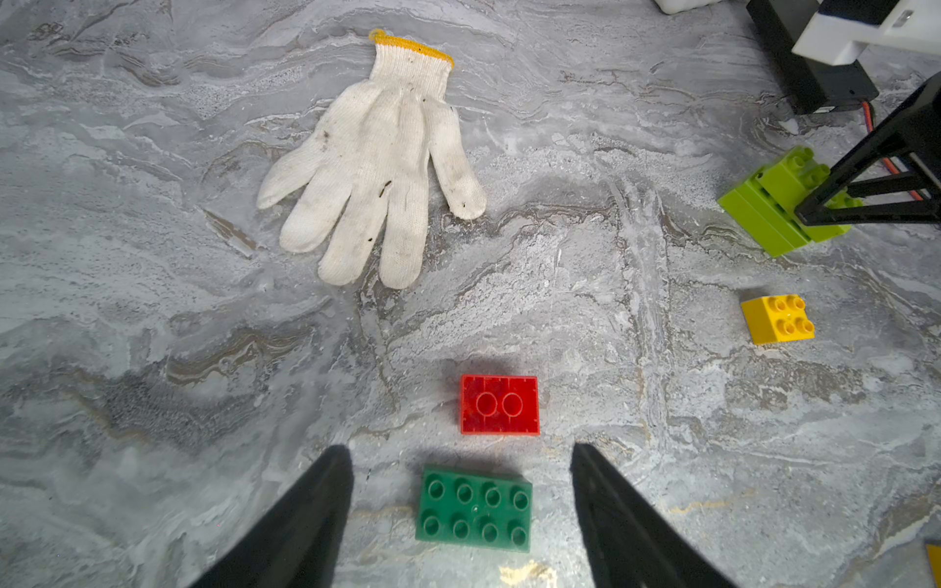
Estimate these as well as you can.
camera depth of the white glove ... 25.4 cm
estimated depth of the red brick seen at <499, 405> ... 20.1 cm
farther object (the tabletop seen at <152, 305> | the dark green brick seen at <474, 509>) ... the tabletop
